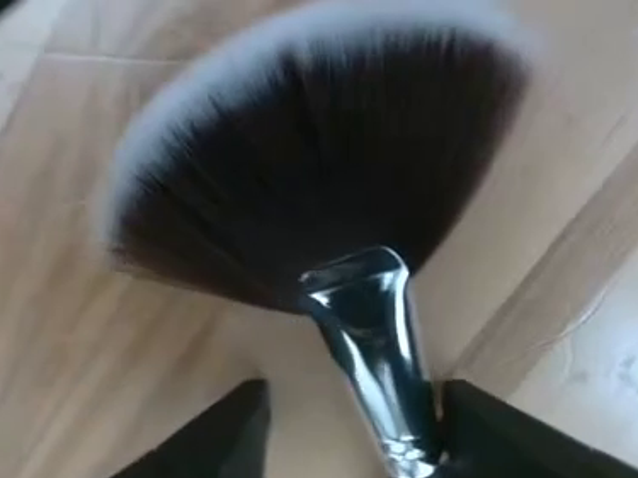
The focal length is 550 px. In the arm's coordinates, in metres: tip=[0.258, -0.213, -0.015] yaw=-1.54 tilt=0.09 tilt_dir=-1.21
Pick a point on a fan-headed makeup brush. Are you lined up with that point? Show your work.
Fan-headed makeup brush: at (320, 172)
Going straight down, the gripper lands at: (357, 407)
Offset right in the picture ≈ -0.009 m
Offset up in the picture ≈ 0.046 m
Picture right, in the arm's axes = (cos(yaw), sin(yaw)) = (cos(-1.54), sin(-1.54)) = (0.031, -1.000)
Picture up, in the arm's axes = (-sin(yaw), cos(yaw)) = (1.000, 0.031)
Move = offset right · picture right + offset up · picture up = -0.009 · (0.031, -1.000) + 0.046 · (1.000, 0.031) = (0.046, 0.010) m
Goal = tip + move = (0.258, -0.213) + (0.046, 0.010) = (0.304, -0.203) m
Length of the move = √(0.046² + 0.010²) = 0.047 m
Lined up (within 0.02 m)? 0.047 ≥ 0.02, so no
